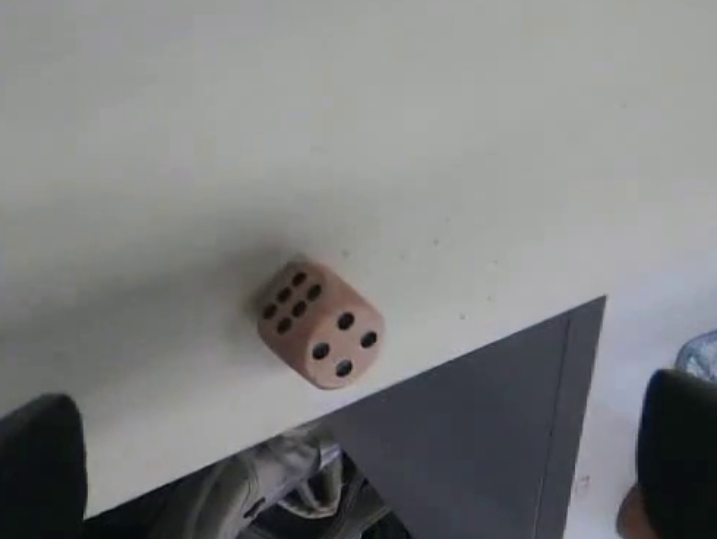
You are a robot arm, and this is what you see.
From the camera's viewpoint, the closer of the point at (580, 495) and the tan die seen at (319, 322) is the tan die seen at (319, 322).
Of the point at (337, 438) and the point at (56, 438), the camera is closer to the point at (56, 438).
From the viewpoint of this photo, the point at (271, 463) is 1035 millimeters away.
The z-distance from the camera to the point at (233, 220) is 211 millimeters.
